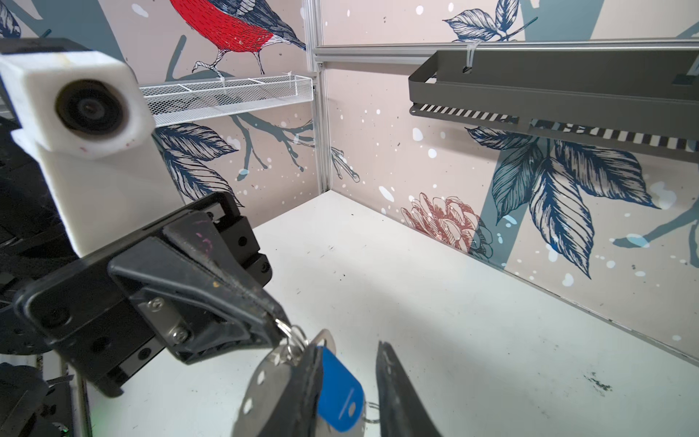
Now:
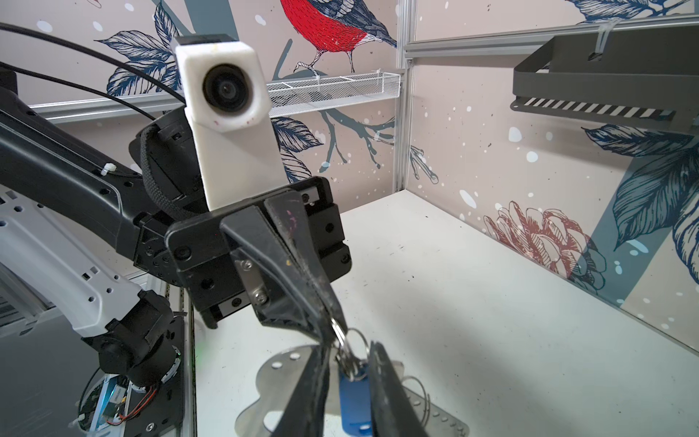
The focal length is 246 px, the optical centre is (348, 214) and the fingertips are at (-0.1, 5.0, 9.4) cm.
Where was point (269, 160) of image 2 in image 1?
[159, 182]
